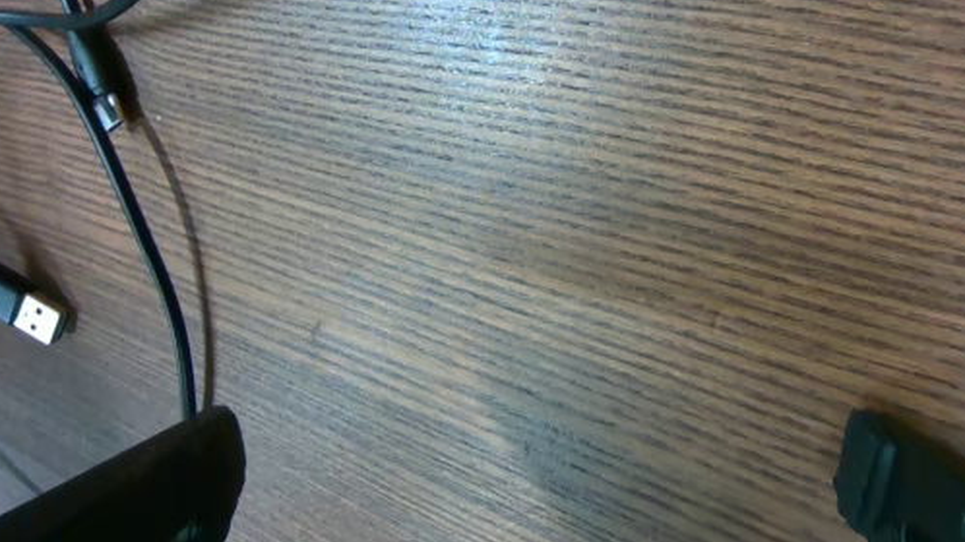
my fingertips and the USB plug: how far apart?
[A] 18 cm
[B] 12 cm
A
